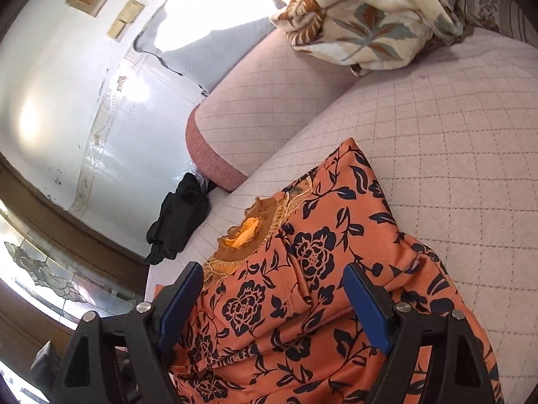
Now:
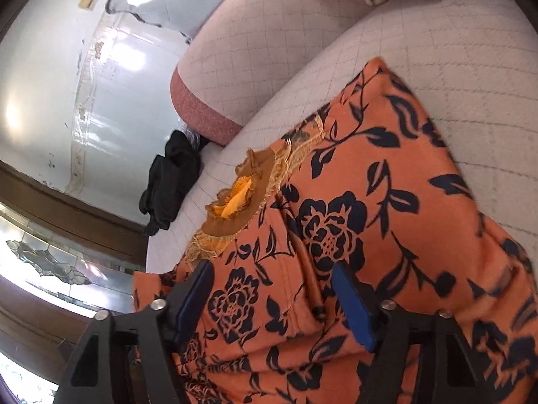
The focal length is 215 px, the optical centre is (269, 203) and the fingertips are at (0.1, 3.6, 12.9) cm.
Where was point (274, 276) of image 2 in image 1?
[276, 281]
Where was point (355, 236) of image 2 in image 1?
[329, 252]
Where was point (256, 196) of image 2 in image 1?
[262, 231]
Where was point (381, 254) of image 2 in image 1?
[343, 260]
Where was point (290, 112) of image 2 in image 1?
[288, 170]
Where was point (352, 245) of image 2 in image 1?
[327, 258]
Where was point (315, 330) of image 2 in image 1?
[305, 310]
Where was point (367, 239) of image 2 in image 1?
[336, 253]
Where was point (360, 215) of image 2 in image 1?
[332, 240]
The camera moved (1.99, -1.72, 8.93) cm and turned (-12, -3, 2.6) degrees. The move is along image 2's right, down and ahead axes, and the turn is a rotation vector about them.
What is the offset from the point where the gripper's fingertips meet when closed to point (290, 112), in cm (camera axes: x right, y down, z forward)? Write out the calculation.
Same point in image 1: (288, 170)
Lens distortion: small
Corrected for the turn = (288, 170) rotated by (12, 3, -2.6) degrees = (298, 120)
Disparity in x = 298 - 290 = 8 px, too small to triangulate
Depth ≈ 29.0 cm
Right of the camera ≈ 3.0 cm
Down from the camera ≈ -13.3 cm
From the fingertips = (right, down, depth) - fingertips = (3.0, -13.3, 29.0) - (0.1, 3.6, 12.9) = (2.9, -16.9, 16.1) cm
Between the fingers? no
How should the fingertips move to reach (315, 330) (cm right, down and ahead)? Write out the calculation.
Same point in image 1: (305, 310)
Lens distortion: large, but it mostly cancels out here
Corrected for the turn = (305, 310) rotated by (12, 3, -2.6) degrees = (317, 257)
Disparity in y = 257 - 330 = -73 px
Pixels from centre = 257 - 203 = 54 px
Depth = (focal length · move down - pixels from centre · move ahead) / disparity = (215 · (-1.72) - 54 · 8.93) / (-73) = (-369.8 - 482.22) / (-73) = -852.02 / (-73) = 11.7 cm
Right of the camera ≈ 2.9 cm
Down from the camera ≈ 8.1 cm
From the fingertips = (right, down, depth) - fingertips = (2.9, 8.1, 11.7) - (0.1, 3.6, 12.9) = (2.8, 4.5, -1.2) cm
Between the fingers? no
